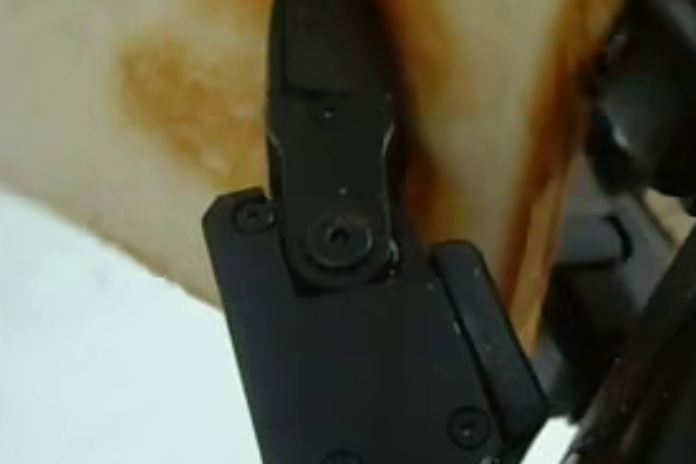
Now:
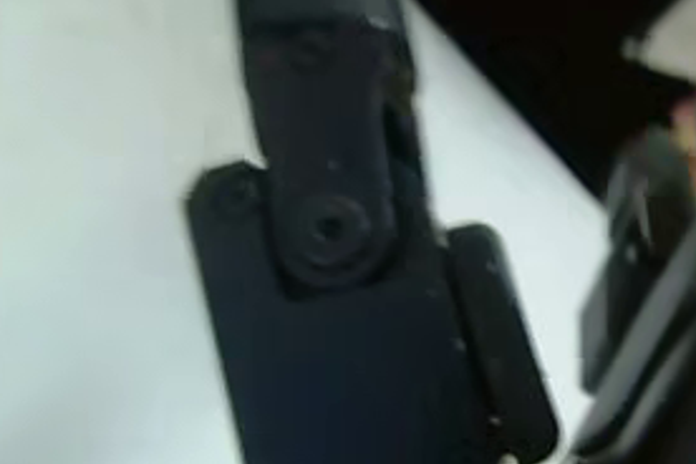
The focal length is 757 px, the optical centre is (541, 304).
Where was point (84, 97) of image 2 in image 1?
out of view
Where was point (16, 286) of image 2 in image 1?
out of view
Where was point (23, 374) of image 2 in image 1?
out of view
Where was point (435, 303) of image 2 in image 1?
on the gripper
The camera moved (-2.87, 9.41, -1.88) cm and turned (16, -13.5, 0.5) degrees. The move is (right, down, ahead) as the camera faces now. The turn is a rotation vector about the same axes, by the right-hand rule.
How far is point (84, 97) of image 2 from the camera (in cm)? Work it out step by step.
Match in image 1: out of view, so can't triangulate
Depth ≈ 25.5 cm
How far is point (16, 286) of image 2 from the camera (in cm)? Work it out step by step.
Match in image 1: out of view, so can't triangulate
Depth ≈ 20.4 cm
